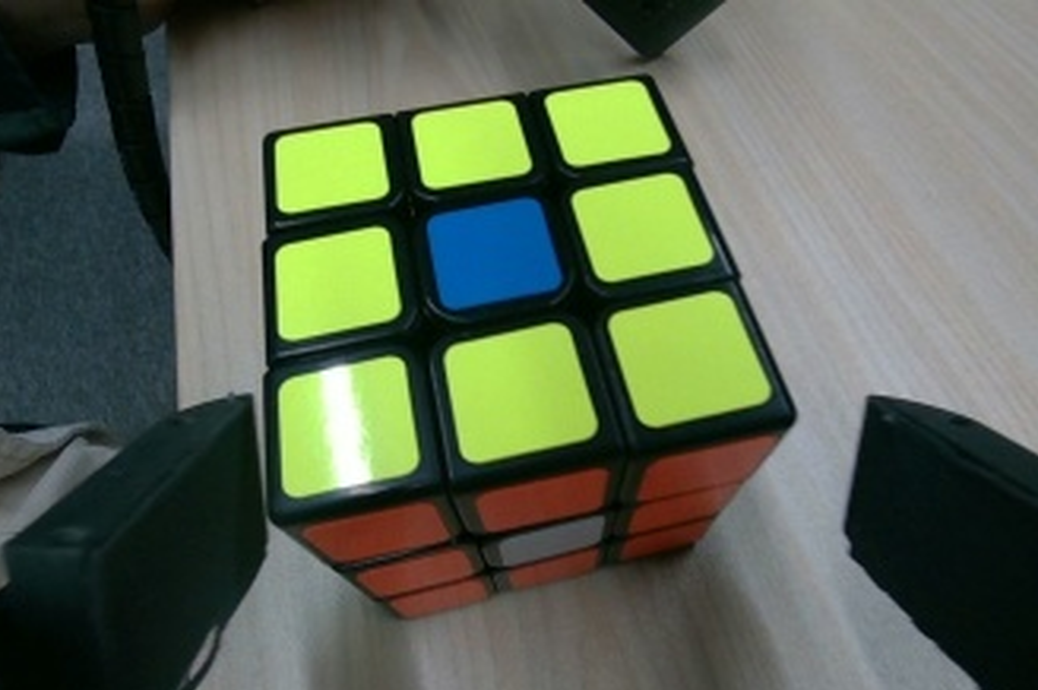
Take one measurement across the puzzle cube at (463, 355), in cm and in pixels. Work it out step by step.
Real span ≈ 5.5 cm
Edges: (268, 387), (752, 308)
Span in pixels = √((752 − 268)² + (387 − 308)²) = 490 px
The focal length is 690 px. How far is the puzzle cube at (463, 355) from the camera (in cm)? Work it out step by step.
Distance from the camera = focal length × real span ÷ span in pixels = 690 × 5.5 ÷ 490 = 7.7 cm
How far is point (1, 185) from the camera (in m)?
1.118
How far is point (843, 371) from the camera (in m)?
0.138
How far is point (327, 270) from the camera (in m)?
0.083
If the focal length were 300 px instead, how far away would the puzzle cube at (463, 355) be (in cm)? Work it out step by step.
Distance from the camera = focal length × real span ÷ span in pixels = 300 × 5.5 ÷ 490 = 3.4 cm
